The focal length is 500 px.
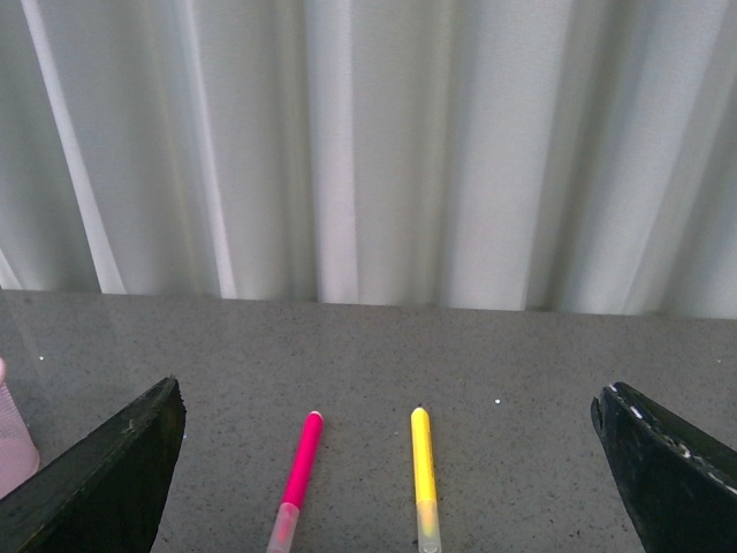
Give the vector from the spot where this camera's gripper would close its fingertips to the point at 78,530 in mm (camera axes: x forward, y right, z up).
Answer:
(-36, -41, -10)

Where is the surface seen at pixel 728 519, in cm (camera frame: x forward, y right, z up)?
(7.2, 5.0, -3.4)

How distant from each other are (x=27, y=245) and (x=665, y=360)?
786 millimetres

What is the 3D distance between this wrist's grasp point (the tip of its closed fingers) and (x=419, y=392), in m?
0.400

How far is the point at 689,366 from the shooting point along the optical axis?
0.534m

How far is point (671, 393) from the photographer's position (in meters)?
0.495

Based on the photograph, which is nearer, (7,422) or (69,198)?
(7,422)

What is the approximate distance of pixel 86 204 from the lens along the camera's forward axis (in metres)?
0.585

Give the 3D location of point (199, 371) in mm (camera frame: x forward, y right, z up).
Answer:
(515, -179, -101)

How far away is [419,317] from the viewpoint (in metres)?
0.611

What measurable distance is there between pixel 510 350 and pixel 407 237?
0.183m

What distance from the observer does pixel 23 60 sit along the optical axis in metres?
0.544

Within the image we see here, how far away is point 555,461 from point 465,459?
73mm

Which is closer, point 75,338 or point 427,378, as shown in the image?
point 427,378

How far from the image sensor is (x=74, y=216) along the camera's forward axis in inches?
25.36

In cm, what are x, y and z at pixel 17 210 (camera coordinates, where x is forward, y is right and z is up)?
(61.4, -45.0, 8.5)

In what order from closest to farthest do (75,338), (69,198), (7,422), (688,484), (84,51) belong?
(688,484) < (7,422) < (84,51) < (75,338) < (69,198)

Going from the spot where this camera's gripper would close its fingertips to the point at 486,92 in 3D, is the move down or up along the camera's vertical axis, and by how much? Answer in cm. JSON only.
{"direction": "up", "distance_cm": 21.3}

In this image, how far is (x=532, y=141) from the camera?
1.754ft

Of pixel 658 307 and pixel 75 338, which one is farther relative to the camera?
pixel 658 307

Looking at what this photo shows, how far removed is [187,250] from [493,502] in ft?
1.628

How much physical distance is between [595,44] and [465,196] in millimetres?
195

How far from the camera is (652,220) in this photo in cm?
56.8

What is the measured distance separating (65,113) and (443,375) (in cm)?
49.1

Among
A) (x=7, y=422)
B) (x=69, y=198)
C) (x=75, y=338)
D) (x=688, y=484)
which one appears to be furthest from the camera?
(x=69, y=198)

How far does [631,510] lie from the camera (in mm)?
90

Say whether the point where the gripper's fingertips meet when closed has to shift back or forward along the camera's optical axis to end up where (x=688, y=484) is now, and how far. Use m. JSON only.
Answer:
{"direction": "back", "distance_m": 0.022}
